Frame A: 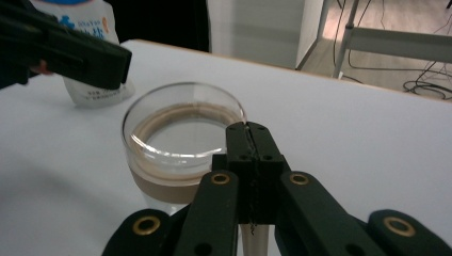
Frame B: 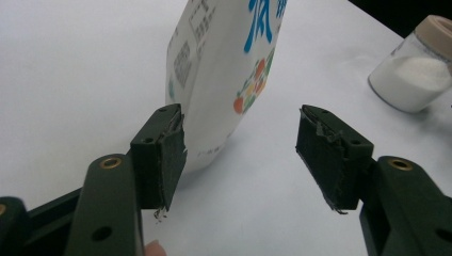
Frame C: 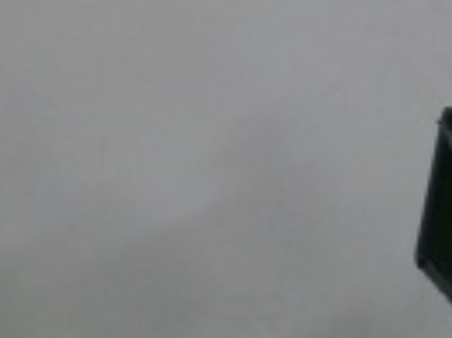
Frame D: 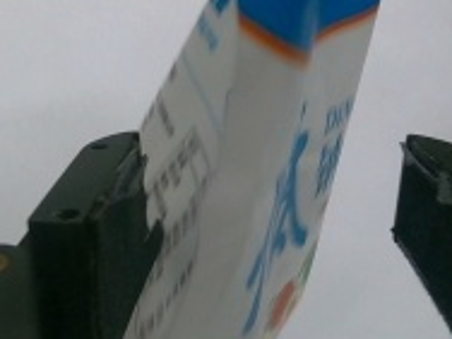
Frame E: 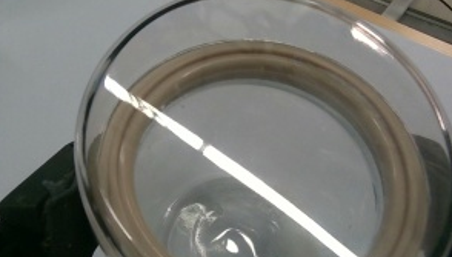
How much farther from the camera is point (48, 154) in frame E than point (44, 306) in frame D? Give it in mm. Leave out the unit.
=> 113
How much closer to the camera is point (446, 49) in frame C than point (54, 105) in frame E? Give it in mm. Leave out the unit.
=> 35
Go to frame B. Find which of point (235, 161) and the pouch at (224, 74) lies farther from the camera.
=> point (235, 161)
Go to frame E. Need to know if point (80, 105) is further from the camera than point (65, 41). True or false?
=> False
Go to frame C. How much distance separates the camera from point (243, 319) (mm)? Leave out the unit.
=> 127
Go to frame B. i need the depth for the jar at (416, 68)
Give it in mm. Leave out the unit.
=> 267
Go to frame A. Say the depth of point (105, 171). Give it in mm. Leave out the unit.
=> 252
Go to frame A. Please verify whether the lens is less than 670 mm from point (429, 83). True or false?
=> False
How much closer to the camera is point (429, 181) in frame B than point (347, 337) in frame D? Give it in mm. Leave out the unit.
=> 153
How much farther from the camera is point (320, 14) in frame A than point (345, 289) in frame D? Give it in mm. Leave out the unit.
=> 1906
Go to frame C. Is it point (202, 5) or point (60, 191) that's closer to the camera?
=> point (60, 191)
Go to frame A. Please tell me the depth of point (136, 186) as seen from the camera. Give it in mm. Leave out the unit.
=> 234
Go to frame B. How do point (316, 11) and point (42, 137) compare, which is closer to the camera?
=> point (42, 137)
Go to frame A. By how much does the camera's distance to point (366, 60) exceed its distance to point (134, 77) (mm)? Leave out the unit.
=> 1575
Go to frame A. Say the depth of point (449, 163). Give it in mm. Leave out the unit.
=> 236
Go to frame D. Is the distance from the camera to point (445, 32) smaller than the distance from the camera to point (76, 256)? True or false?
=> False
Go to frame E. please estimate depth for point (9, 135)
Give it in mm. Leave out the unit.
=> 195
